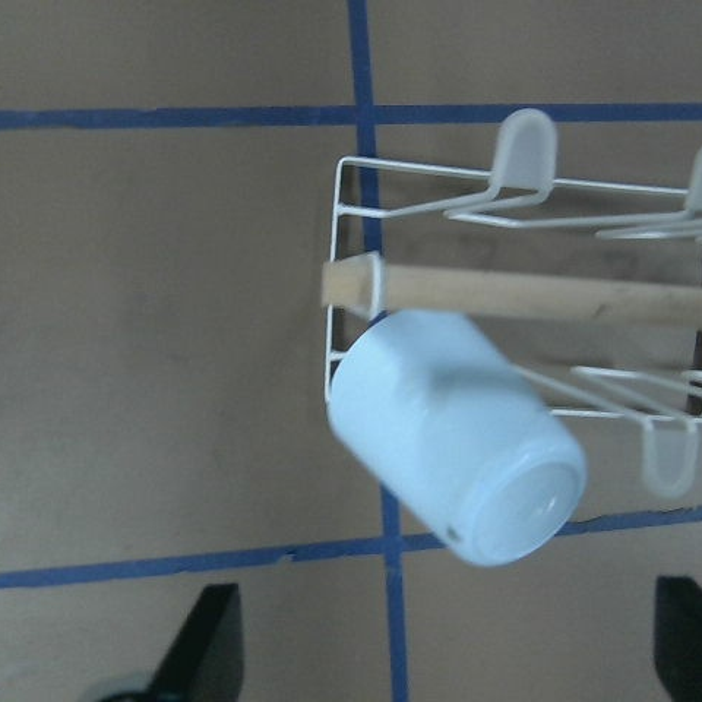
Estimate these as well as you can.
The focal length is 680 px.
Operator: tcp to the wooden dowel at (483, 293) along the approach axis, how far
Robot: 4.9 cm along the approach axis.
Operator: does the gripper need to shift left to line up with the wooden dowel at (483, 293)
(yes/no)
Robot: No.
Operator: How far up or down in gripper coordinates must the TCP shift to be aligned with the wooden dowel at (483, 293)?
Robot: Move the gripper 7.0 cm up.
